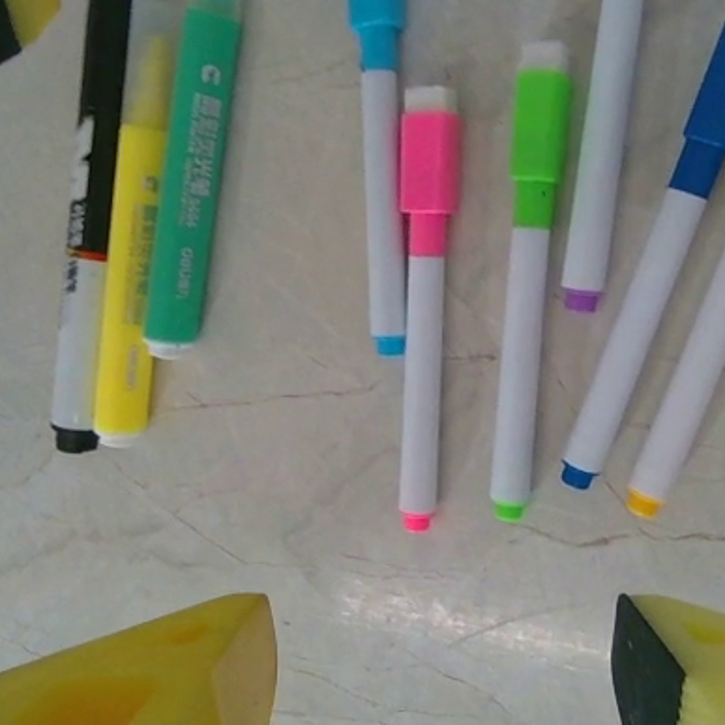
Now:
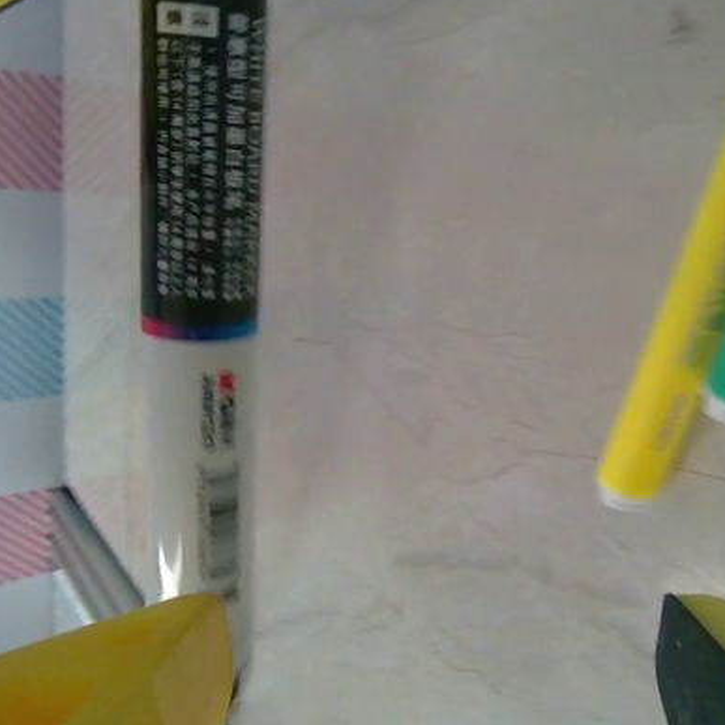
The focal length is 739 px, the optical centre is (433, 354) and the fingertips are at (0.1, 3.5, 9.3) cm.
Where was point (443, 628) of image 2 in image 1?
[26, 625]
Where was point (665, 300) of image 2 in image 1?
[107, 279]
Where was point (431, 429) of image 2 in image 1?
out of view
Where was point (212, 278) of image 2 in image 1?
out of view
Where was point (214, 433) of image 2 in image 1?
out of view
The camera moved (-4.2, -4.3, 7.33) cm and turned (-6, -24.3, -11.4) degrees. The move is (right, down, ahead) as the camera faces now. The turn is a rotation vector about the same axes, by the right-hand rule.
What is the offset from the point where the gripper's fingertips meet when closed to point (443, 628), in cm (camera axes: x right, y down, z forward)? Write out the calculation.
Match in image 1: (26, 625)
Lens distortion: small
Corrected for the turn = (26, 625) rotated by (6, 24.3, 11.4) degrees = (348, 467)
Parallax in y = 467 - 628 = -161 px
Pixels from centre = 467 - 354 = 113 px
Depth = (focal length × move down - pixels from centre × move ahead) / parallax = (739 × (-4.3) - 113 × 7.33) / (-161) = (-3177.7 - 828.29) / (-161) = -4005.99 / (-161) = 24.9 cm
Right of the camera = (x - centre x) × depth / focal length = (443 - 433) × 24.9 / 739 = 0.3 cm
Down from the camera = (y - centre y) × depth / focal length = (628 - 354) × 24.9 / 739 = 9.2 cm
From the fingertips = (right, down, depth) - fingertips = (0.3, 9.2, 24.9) - (0.1, 3.5, 9.3) = (0.2, 5.7, 15.6) cm
Would closing now pinch that exact spot? no
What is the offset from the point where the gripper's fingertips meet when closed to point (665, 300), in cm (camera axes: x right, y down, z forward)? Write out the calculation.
Match in image 1: (107, 279)
Lens distortion: small
Corrected for the turn = (107, 279) rotated by (6, 24.3, 11.4) degrees = (462, 179)
Parallax in x = 462 - 665 = -203 px
Pixels from centre = 462 - 433 = 29 px
Depth = (focal length × move right - pixels from centre × move ahead) / parallax = (739 × (-4.2) - 29 × 7.33) / (-203) = (-3103.8 - 212.57) / (-203) = -3316.37 / (-203) = 16.3 cm
Right of the camera = (x - centre x) × depth / focal length = (665 - 433) × 16.3 / 739 = 5.1 cm
Down from the camera = (y - centre y) × depth / focal length = (300 - 354) × 16.3 / 739 = -1.2 cm
From the fingertips = (right, down, depth) - fingertips = (5.1, -1.2, 16.3) - (0.1, 3.5, 9.3) = (5.0, -4.7, 7.0) cm
Would closing now pinch that exact spot? no
